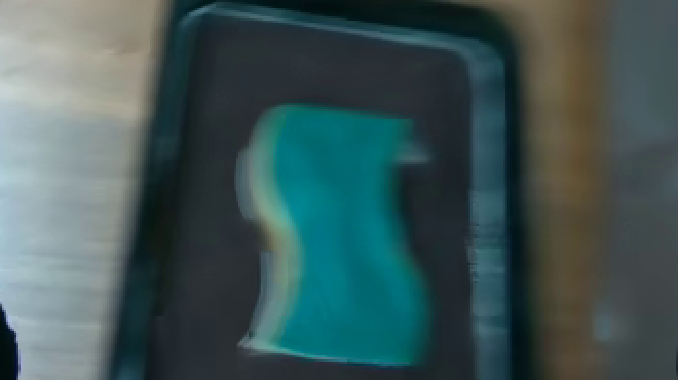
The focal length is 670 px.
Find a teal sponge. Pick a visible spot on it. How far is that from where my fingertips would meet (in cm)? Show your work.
Where the fingertips would meet: at (341, 331), depth: about 9.5 cm
Teal sponge: at (337, 241), depth: about 30.3 cm
Forward = object depth - fingertip depth = 30.3 - 9.5 = 20.8 cm
Right of the fingertips: about -0.4 cm
Down from the fingertips: about 3.2 cm
Distance = sqrt(forward^2 + right^2 + down^2) = sqrt(20.8^2 + (-0.4)^2 + 3.2^2) = 21.0 cm
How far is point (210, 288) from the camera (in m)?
0.31
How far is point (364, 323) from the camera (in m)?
0.29
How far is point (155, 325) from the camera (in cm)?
30.1
